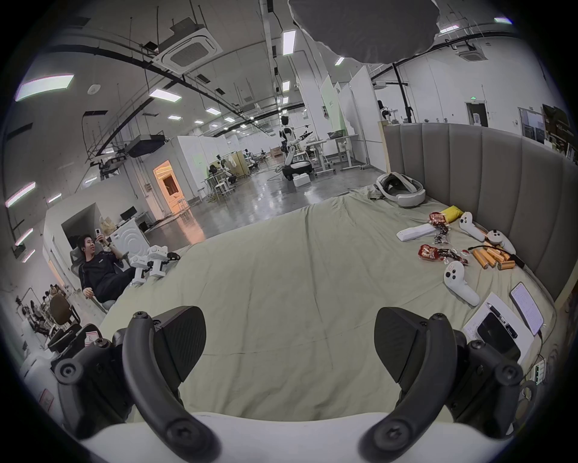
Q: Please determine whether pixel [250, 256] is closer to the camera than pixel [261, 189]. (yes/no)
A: yes
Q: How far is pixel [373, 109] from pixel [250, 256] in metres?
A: 2.70 meters
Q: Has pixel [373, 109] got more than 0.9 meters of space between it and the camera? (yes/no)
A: yes
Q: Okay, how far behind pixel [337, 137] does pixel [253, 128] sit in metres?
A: 3.05 meters
